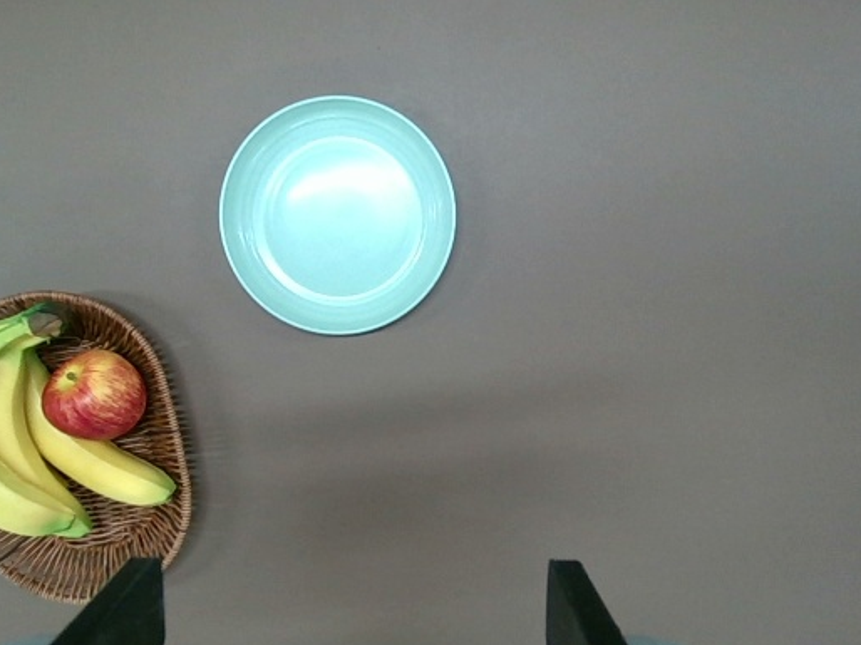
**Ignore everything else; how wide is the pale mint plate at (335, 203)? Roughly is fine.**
roughly 197 millimeters

